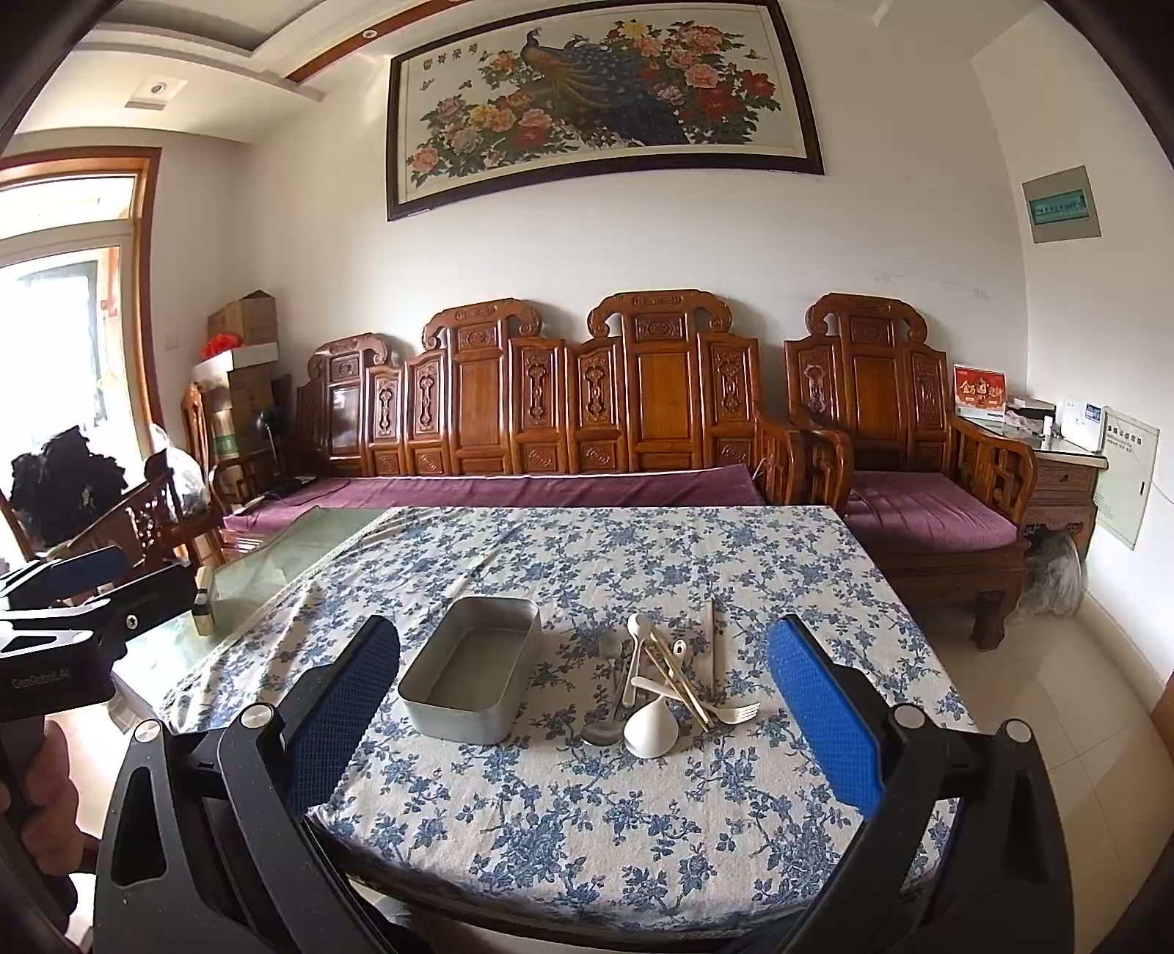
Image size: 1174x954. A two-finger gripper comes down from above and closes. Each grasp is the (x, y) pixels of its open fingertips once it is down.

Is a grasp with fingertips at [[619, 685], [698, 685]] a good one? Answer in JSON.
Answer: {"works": true}

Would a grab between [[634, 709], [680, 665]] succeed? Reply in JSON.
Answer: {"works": false, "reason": "slips"}

